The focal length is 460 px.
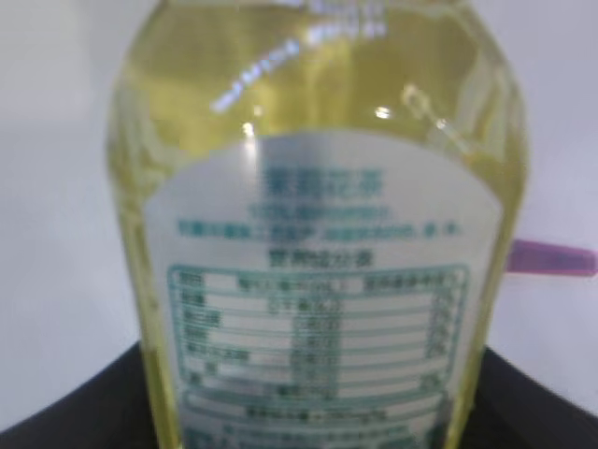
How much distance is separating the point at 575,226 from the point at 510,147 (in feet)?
0.18

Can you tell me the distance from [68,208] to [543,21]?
0.28 meters

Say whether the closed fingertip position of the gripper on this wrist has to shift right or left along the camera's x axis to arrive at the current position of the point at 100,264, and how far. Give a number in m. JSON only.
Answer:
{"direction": "left", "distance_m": 0.103}

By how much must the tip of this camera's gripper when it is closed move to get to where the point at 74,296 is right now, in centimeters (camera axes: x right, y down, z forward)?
(-11.5, 0.8, 11.0)

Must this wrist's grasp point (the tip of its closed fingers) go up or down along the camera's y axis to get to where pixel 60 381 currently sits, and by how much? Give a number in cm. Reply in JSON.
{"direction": "down", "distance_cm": 4.8}

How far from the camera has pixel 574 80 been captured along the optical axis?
0.843 ft

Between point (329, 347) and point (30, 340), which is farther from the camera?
point (30, 340)

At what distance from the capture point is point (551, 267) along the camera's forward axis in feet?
0.79

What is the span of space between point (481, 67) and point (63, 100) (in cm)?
22.5

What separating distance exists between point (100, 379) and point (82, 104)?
0.20 metres

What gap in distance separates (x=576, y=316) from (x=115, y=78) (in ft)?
0.89

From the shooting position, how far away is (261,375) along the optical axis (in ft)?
0.20

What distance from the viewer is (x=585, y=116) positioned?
0.838ft

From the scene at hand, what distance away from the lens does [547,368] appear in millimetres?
238

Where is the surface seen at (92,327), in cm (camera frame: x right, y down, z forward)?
(-10.2, 5.8, 22.9)

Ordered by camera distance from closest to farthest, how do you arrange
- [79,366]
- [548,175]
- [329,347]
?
[329,347] → [79,366] → [548,175]

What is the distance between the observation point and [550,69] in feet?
0.84

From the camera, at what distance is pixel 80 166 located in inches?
9.38

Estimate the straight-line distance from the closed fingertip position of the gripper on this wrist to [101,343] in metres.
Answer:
0.15

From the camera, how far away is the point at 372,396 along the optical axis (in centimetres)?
6.3

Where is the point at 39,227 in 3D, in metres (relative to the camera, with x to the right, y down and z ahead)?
(-0.131, 0.009, 0.234)

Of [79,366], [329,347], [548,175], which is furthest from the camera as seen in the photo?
[548,175]

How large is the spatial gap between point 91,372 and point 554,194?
0.26 meters

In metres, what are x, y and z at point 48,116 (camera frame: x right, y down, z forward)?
(-0.130, -0.048, 0.240)

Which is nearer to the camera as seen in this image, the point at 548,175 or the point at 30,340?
the point at 30,340

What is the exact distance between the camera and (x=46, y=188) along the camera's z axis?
0.24 m

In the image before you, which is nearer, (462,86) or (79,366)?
(79,366)
